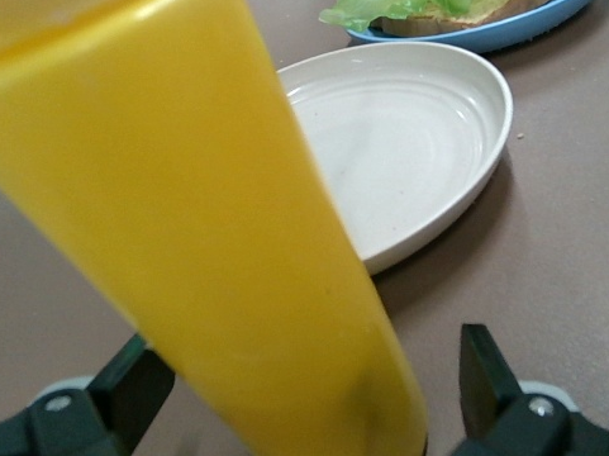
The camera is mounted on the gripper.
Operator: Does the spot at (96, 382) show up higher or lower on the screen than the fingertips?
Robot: lower
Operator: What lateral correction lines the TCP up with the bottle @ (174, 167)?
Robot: 1.4 cm to the left
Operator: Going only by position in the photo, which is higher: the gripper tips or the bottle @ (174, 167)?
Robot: the bottle @ (174, 167)
